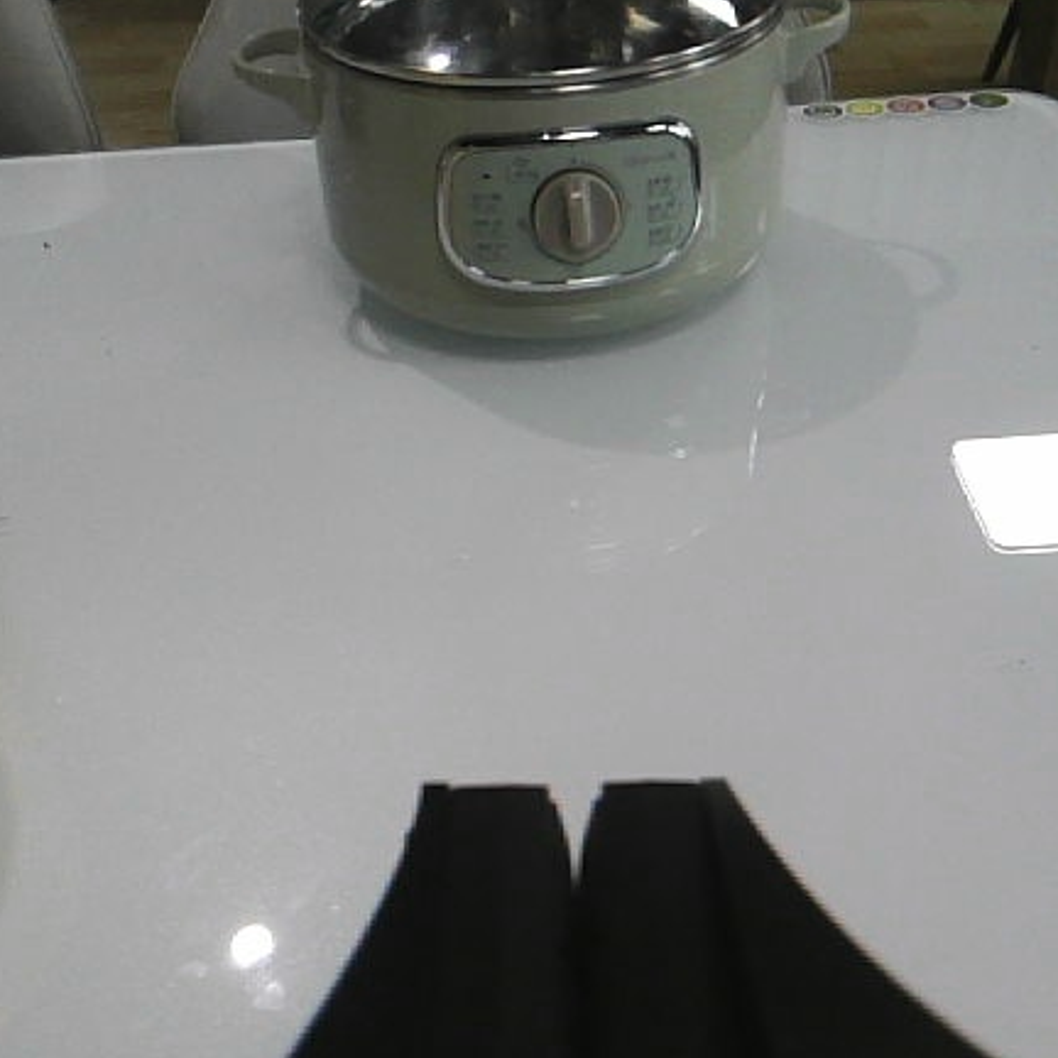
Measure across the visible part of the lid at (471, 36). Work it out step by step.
True size ≈ 20.6 cm
Edge pixels: (304, 36), (753, 36)
Size in pixels = 753 - 304 = 449 px
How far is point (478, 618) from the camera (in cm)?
47.2
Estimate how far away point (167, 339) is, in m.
0.65
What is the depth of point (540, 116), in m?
0.52
